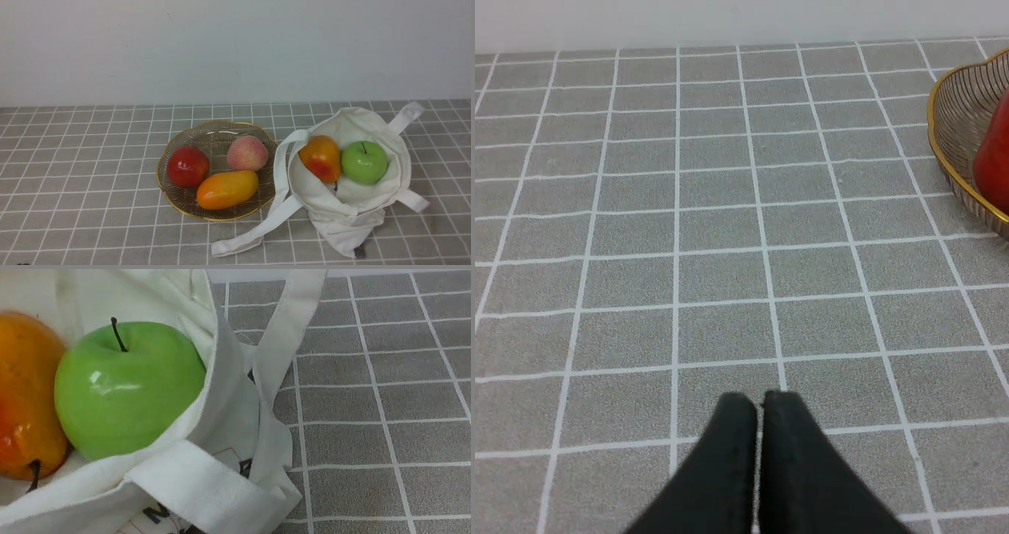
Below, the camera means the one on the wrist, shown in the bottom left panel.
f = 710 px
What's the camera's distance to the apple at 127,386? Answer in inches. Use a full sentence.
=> In camera coordinates, the apple at 127,386 has a depth of 12.7 in.
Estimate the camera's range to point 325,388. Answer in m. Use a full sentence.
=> The distance from the camera to point 325,388 is 0.440 m.
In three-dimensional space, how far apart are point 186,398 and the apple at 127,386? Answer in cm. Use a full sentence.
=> Taking depth into account, point 186,398 and the apple at 127,386 are 2.9 cm apart.
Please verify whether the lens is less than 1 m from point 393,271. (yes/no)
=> yes
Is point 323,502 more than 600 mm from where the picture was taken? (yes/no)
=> no
